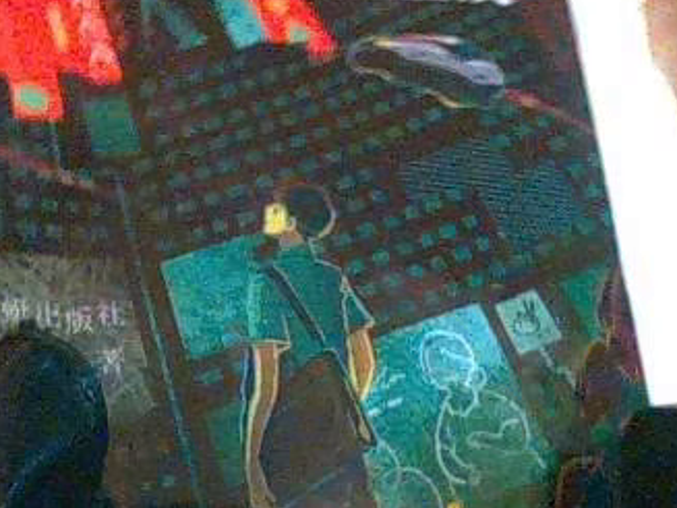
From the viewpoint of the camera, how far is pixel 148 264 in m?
0.109

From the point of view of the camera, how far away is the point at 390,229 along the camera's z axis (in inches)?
4.65

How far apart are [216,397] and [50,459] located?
3.3cm

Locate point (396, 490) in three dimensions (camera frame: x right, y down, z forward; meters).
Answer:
(0.007, 0.030, 0.104)

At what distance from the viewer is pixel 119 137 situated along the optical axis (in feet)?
0.376

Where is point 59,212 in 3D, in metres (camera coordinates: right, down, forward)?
(-0.036, -0.005, 0.109)

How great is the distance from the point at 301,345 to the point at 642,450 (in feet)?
0.140

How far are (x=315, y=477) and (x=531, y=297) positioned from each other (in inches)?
1.58

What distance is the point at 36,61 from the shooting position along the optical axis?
4.54 inches

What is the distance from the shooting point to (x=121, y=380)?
103mm

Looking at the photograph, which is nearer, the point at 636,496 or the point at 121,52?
the point at 636,496

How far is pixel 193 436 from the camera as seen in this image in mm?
102

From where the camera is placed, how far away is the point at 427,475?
10.5 cm

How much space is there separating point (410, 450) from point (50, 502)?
0.159 ft

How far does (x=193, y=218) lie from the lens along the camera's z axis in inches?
4.42

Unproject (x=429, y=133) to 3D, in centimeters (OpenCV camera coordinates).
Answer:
(1.3, -1.7, 12.5)

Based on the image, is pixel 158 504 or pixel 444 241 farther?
pixel 444 241

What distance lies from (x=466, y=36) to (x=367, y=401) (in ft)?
0.195

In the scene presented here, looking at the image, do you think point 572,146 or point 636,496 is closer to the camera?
point 636,496

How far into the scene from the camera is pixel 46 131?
112 mm

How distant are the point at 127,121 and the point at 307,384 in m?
0.043
